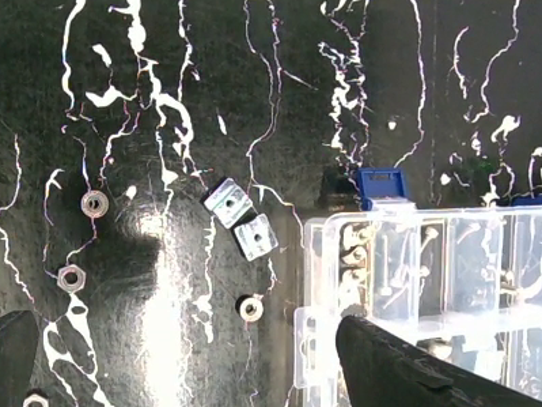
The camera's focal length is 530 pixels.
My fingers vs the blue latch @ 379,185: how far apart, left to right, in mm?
I'd say 102 millimeters right.

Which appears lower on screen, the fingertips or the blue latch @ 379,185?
The fingertips are lower in the 2D image.

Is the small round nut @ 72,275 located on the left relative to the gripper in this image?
yep

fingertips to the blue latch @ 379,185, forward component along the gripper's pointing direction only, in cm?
The blue latch @ 379,185: 13.4 centimeters.

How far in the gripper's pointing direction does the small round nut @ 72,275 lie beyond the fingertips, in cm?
Around 8.5 centimeters forward.

